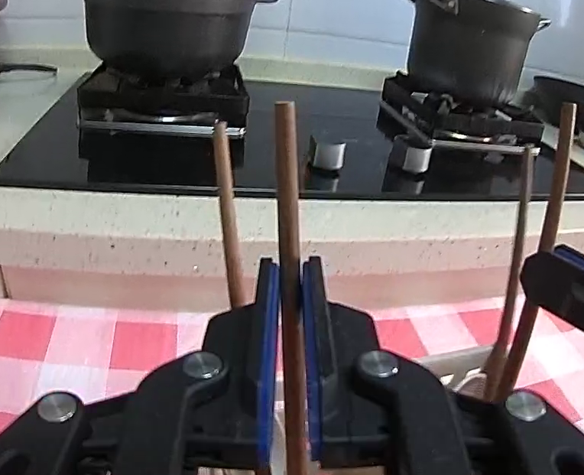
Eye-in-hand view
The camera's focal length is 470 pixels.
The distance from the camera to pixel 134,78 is 54.4cm.
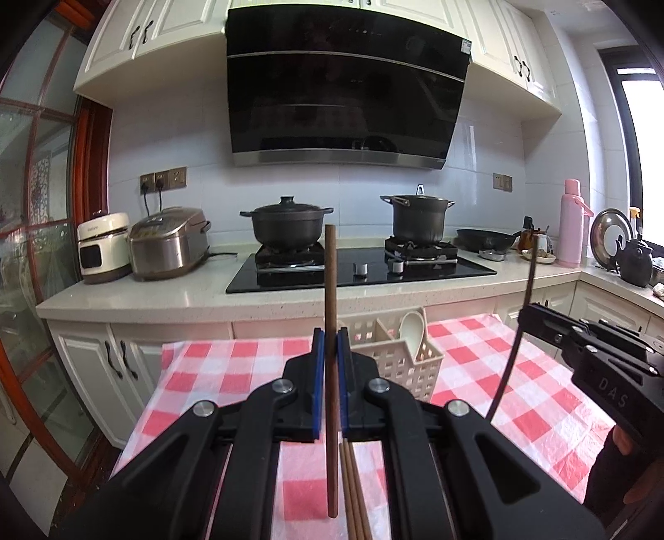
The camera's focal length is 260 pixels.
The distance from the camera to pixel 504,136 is 111.3cm.
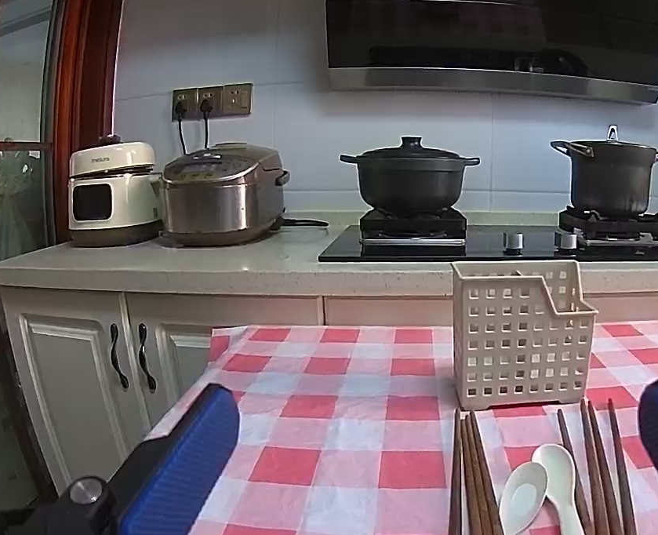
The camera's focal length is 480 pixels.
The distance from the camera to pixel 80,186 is 104.8cm.
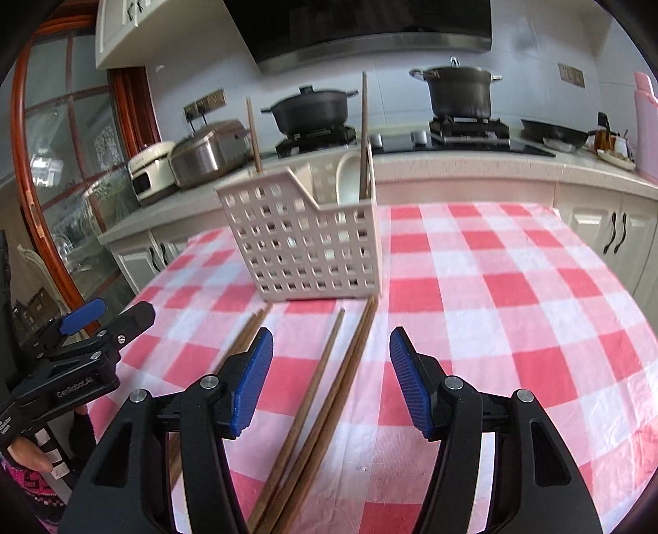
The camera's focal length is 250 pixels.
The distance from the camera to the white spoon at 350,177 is 26.1cm.
